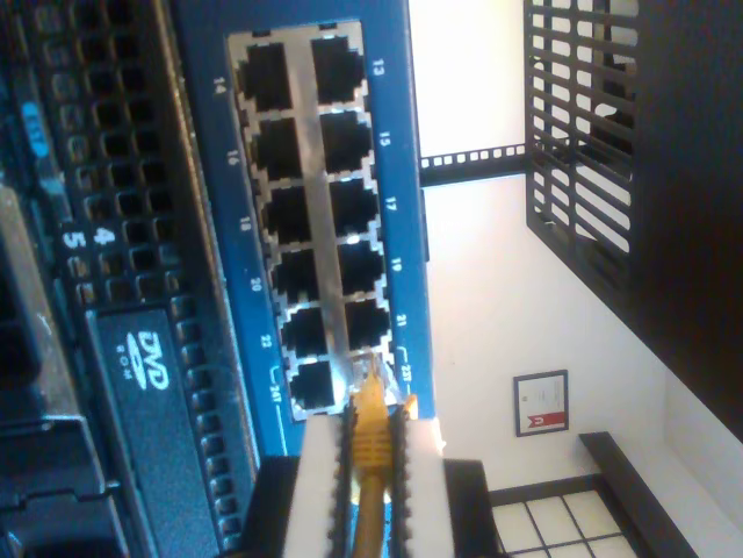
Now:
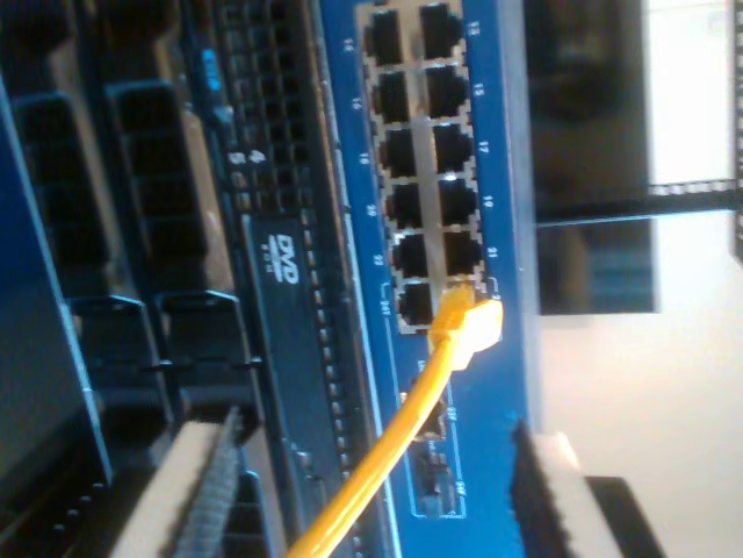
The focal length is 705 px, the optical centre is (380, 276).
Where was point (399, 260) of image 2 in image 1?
[290, 338]
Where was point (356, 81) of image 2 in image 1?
[232, 131]
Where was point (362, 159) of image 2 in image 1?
[243, 225]
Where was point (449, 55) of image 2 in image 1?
[349, 99]
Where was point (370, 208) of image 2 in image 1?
[255, 282]
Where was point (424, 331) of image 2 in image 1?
[323, 415]
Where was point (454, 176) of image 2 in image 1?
[356, 238]
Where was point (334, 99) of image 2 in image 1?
[203, 154]
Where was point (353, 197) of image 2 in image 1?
[231, 270]
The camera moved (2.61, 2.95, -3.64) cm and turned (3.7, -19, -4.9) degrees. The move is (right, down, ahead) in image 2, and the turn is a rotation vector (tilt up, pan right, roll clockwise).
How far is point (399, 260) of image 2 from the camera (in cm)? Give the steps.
Same point in image 1: (290, 338)
Lens distortion: small
Without the rotation = (290, 338) rotated by (-3.7, 19, 4.9) degrees = (519, 388)
Shift in y = 388 − 260 = 128 px
Pixels from centre = 388 − 276 = 112 px
Depth = (focal length × move down − pixels from centre × move ahead) ÷ shift = (705 × 2.95 − 112 × (-3.64)) ÷ 128 = (2079.75 − (-407.68)) ÷ 128 = 2487.43 ÷ 128 = 19.4 cm
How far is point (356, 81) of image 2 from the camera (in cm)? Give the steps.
Same point in image 1: (232, 131)
Lens distortion: small
Without the rotation = (232, 131) rotated by (-3.7, 19, 4.9) degrees = (479, 178)
Shift in x = 479 − 356 = 123 px
Pixels from centre = 479 − 380 = 99 px
Depth = (focal length × move right − pixels from centre × move ahead) ÷ shift = (705 × 2.61 − 99 × (-3.64)) ÷ 123 = (1840.05 − (-360.36)) ÷ 123 = 2200.41 ÷ 123 = 17.9 cm
